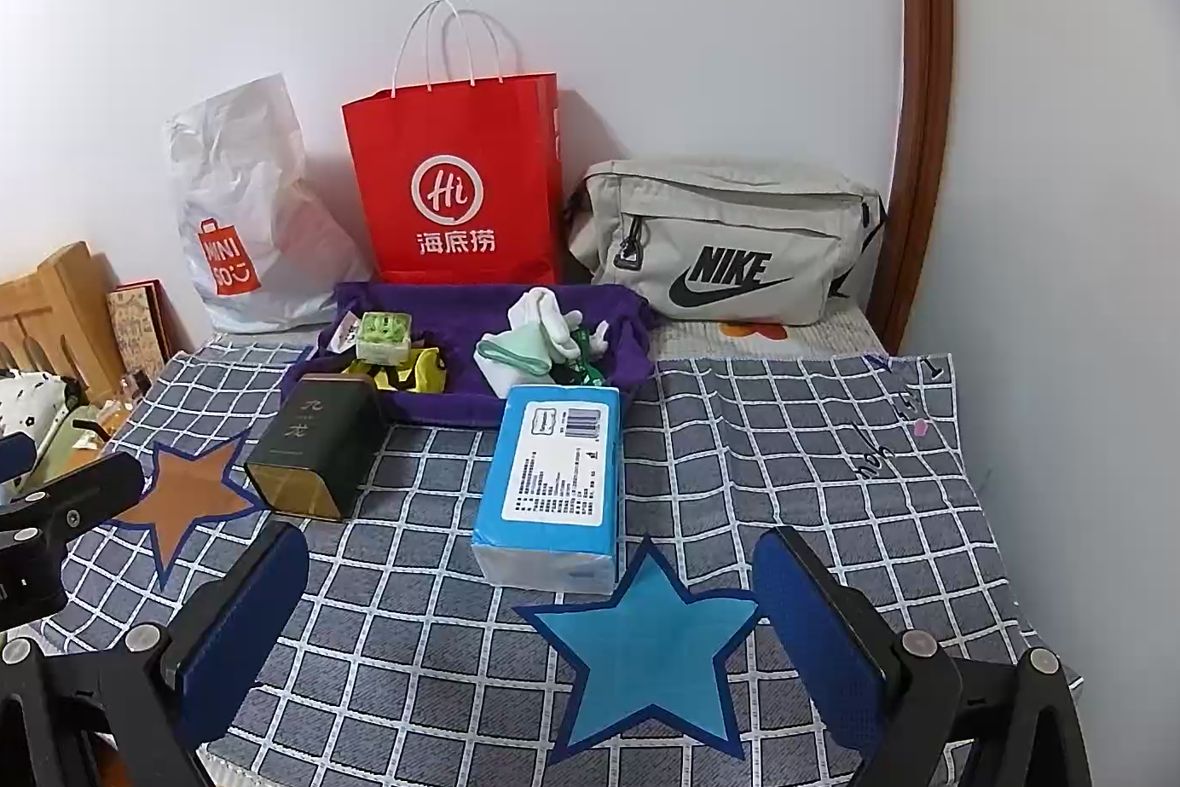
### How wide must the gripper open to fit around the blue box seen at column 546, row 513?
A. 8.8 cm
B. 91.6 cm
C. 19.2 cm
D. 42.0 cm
A

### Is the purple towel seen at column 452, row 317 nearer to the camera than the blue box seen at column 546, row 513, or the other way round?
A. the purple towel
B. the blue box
B

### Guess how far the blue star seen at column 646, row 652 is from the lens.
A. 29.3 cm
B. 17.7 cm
A

